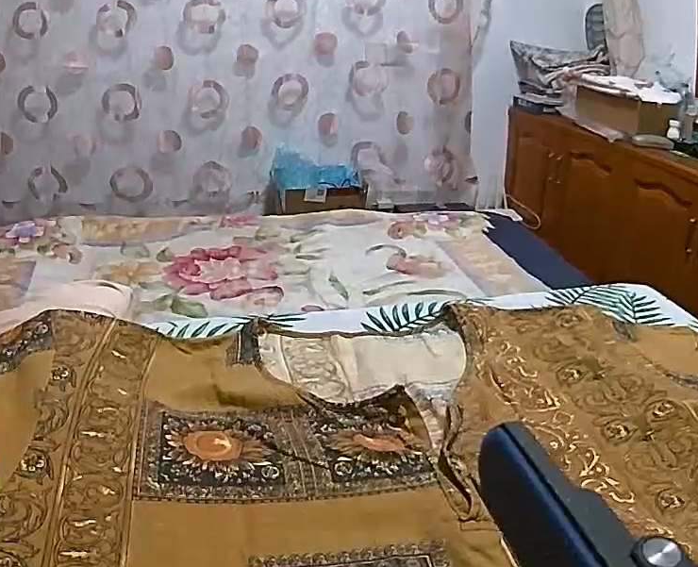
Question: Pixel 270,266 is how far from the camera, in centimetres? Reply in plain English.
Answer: The estimated depth of pixel 270,266 from the camera is 127.3 cm.

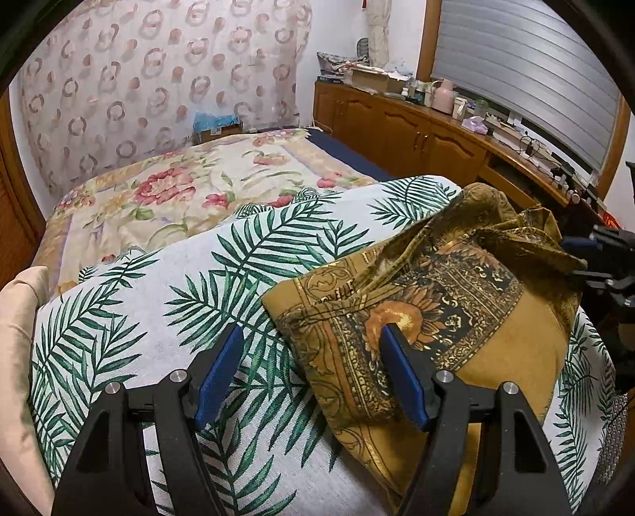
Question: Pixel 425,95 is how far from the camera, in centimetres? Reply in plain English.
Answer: The estimated depth of pixel 425,95 from the camera is 120.3 cm.

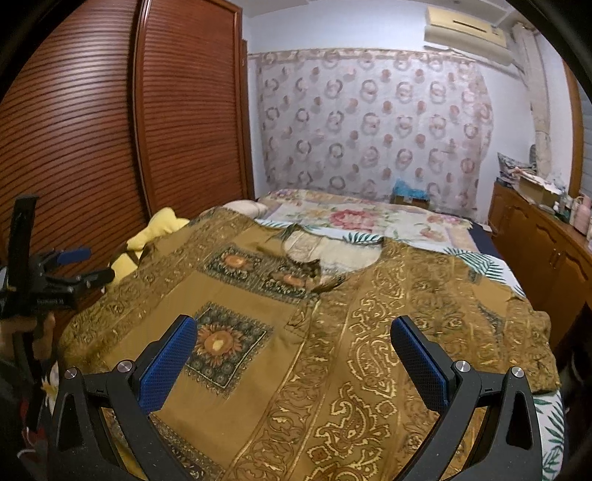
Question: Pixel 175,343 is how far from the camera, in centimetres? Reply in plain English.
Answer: The estimated depth of pixel 175,343 from the camera is 8.1 cm.

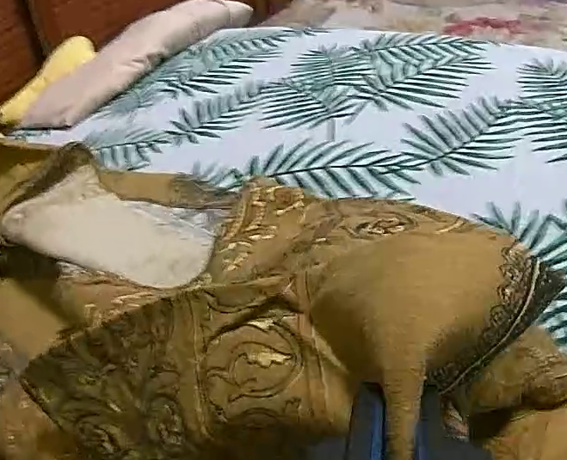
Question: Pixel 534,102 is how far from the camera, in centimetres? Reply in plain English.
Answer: The estimated depth of pixel 534,102 from the camera is 34.1 cm.

